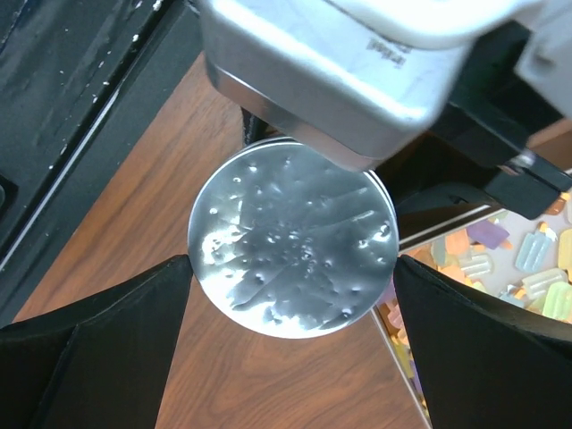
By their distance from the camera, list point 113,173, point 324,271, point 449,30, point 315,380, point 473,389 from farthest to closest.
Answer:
point 315,380 > point 113,173 > point 324,271 > point 473,389 > point 449,30

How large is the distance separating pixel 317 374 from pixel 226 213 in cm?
19.1

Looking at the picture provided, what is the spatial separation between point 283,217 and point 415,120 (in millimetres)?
90

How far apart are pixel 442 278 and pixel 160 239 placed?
19.9 centimetres

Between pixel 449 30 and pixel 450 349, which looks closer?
pixel 449 30

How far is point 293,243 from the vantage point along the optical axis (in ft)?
0.46

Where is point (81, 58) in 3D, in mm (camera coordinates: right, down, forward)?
(-131, -100, 215)

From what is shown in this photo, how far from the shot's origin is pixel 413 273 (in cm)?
12.5

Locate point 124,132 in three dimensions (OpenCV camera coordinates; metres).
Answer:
(-0.117, -0.061, 0.242)

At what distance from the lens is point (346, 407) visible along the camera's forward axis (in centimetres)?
28.2

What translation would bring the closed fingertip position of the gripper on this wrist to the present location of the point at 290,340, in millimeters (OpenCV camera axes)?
(0, 74, 118)

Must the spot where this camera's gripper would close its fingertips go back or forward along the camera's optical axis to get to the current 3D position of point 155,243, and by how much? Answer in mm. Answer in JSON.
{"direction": "forward", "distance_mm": 103}

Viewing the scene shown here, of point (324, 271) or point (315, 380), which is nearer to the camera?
point (324, 271)

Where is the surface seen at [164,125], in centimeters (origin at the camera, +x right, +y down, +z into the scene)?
(-8.4, -6.1, 22.7)

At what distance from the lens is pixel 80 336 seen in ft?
0.24

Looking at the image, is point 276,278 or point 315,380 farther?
point 315,380

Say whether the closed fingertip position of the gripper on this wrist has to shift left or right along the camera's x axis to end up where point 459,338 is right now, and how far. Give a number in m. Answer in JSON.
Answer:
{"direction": "right", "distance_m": 0.045}

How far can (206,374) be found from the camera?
0.931 ft

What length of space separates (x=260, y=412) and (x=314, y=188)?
0.24 meters

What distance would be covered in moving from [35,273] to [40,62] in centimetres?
16.2

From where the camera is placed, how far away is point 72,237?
0.843 feet

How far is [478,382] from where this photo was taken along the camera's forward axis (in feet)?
0.27

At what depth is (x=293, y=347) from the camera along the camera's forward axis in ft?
0.88

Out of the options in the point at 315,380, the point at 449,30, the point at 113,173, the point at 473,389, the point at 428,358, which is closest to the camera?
the point at 449,30

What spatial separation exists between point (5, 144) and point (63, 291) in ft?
0.38

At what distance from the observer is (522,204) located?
0.11 meters

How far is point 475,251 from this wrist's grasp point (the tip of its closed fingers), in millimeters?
142
